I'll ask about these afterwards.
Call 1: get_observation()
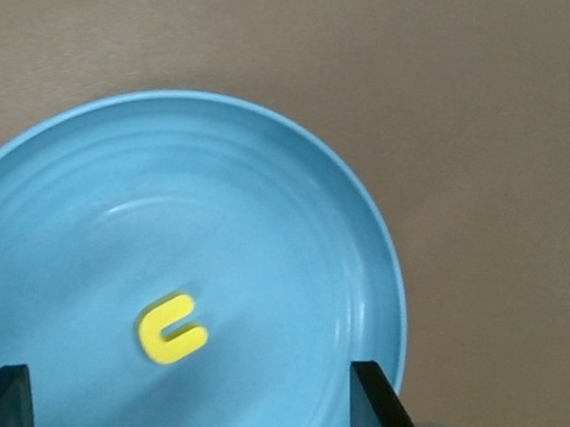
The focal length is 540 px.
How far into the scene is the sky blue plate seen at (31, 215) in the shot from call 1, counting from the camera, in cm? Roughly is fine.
18 centimeters.
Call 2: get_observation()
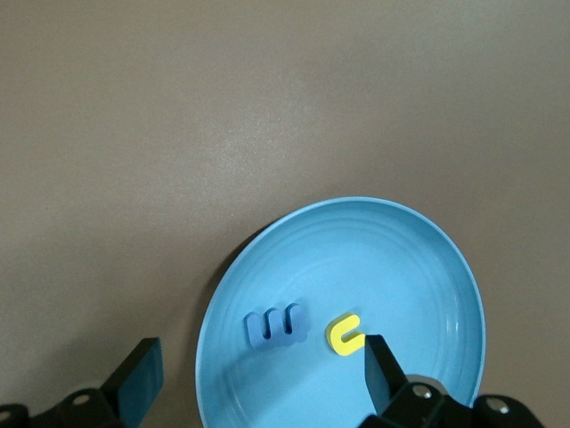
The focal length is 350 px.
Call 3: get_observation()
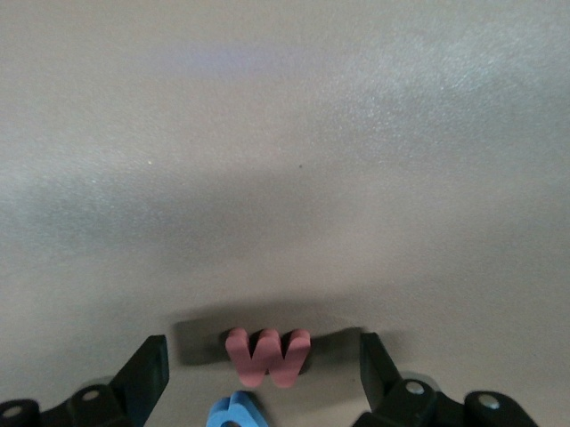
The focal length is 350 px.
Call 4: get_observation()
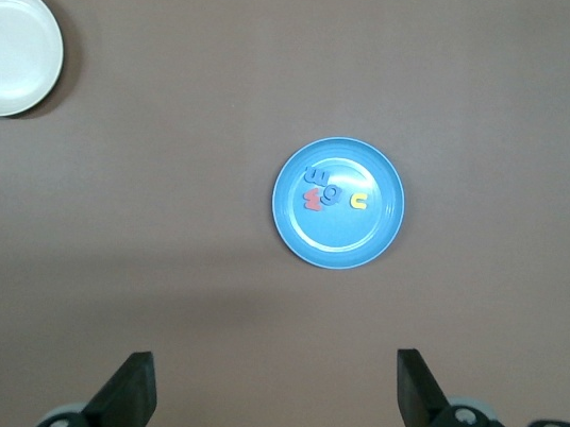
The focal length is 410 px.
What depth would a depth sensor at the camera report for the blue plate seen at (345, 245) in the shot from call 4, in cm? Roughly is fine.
63 centimeters.
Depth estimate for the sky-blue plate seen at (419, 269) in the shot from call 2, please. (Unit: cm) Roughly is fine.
24 centimeters.
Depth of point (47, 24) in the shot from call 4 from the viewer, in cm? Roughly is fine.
62 centimeters.
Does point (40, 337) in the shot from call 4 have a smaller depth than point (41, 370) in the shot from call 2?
No.
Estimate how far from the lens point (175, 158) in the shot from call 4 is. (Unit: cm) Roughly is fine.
64 centimeters.
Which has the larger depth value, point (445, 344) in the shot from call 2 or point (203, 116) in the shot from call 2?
Point (445, 344) in the shot from call 2.
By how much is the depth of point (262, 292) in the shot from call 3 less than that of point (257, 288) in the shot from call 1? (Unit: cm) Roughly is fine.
8 centimeters.
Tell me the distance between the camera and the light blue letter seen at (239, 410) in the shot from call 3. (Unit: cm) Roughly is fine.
15 centimeters.
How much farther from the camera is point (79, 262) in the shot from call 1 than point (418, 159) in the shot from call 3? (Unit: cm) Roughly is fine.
6 centimeters.
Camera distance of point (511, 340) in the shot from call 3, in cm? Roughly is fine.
15 centimeters.
